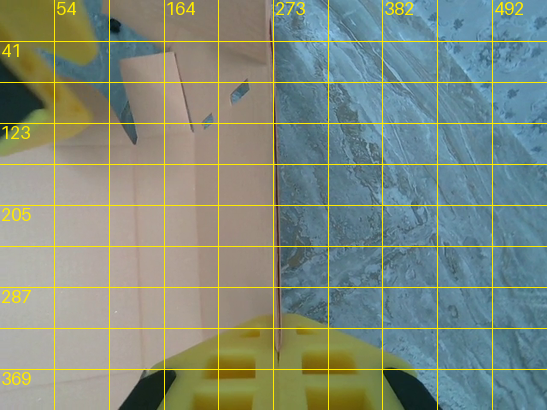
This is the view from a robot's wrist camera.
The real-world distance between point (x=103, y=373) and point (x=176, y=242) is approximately 8.7 centimetres.
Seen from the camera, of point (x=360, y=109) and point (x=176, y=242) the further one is point (x=360, y=109).
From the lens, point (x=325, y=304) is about 28.0 centimetres away.
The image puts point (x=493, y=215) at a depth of 38.8 centimetres.
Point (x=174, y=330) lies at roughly 20.7 centimetres from the camera.
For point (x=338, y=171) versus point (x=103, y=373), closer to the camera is point (x=103, y=373).
